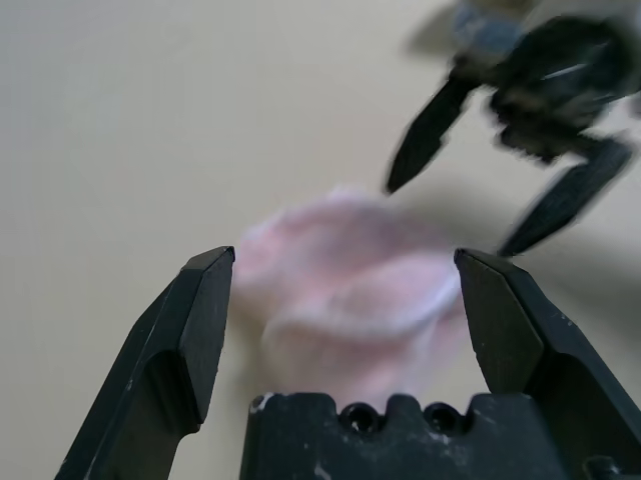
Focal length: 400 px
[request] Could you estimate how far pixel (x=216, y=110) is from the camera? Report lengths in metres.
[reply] 0.426
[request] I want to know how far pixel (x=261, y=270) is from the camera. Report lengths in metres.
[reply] 0.307
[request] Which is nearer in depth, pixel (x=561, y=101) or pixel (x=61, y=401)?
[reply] pixel (x=561, y=101)
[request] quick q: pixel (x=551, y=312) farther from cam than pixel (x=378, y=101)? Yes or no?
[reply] no
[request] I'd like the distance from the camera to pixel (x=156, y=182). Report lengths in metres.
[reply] 0.374
